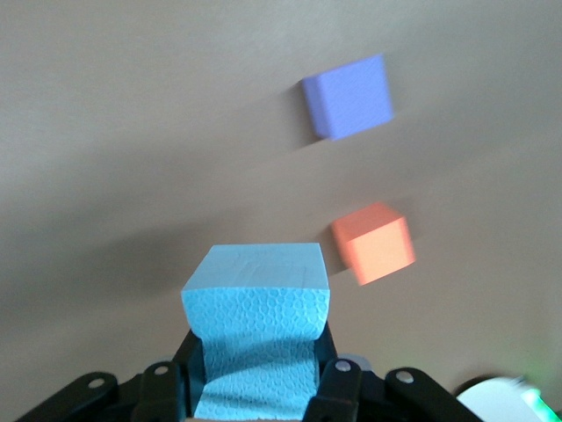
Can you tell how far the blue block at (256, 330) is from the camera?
About 0.138 metres.
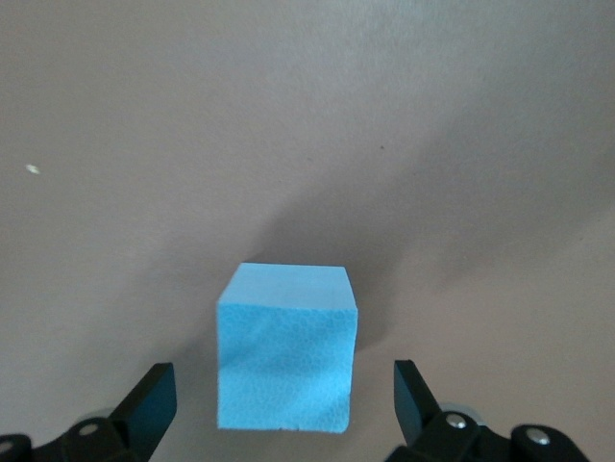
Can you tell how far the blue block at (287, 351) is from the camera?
About 0.138 metres.
